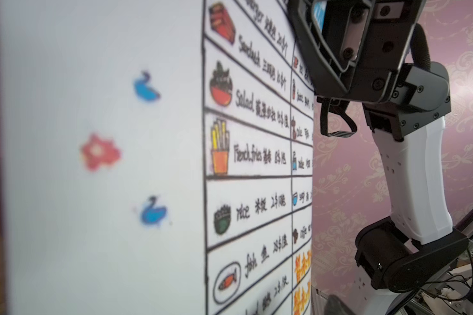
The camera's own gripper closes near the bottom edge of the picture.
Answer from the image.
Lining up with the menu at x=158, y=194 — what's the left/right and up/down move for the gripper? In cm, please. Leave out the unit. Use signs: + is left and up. 1.9, 6.3
